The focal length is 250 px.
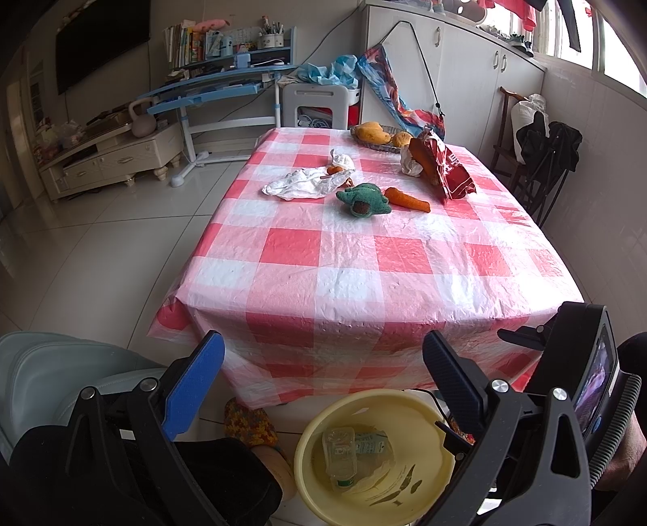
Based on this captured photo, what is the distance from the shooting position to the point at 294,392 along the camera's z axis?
35.3 cm

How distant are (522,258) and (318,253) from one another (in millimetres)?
263

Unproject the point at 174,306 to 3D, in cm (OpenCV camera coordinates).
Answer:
(-13.6, 4.0, 20.0)

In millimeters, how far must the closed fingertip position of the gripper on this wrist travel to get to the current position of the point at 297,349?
112

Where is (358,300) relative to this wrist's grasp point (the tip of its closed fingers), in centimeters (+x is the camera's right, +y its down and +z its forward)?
(3.0, -0.5, 7.1)

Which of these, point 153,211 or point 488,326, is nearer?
point 488,326

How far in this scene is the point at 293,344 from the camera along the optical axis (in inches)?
8.75

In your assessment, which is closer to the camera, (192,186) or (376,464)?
(376,464)

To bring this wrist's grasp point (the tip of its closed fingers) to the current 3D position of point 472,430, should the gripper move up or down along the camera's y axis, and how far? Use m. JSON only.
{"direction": "down", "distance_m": 0.019}

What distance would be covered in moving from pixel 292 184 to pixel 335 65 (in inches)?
42.03

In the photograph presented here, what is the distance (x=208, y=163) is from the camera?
54.24 inches

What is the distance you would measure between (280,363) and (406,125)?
1290 millimetres

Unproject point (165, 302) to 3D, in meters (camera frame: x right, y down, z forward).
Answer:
(-0.150, 0.038, 0.204)

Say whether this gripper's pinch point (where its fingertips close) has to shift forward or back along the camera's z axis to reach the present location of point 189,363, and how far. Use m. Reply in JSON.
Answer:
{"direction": "back", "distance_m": 0.050}

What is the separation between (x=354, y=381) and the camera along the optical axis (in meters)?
0.32

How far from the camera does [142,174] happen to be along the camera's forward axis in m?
1.34

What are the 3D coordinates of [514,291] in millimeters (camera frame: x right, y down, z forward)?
(207, 30, 208)

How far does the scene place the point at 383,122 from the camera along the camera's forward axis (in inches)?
45.69

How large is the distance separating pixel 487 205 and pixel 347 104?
986 millimetres

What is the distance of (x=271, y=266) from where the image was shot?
0.23 meters

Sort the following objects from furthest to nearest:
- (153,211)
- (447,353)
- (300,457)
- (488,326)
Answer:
(153,211), (300,457), (488,326), (447,353)

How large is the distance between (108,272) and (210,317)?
95.5 centimetres

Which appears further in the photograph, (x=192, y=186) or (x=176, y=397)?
(x=192, y=186)

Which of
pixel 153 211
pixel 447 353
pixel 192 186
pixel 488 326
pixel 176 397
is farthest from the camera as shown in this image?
pixel 192 186

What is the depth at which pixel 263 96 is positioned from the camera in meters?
1.21

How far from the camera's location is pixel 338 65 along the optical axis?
930mm

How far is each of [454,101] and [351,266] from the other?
1.39 m
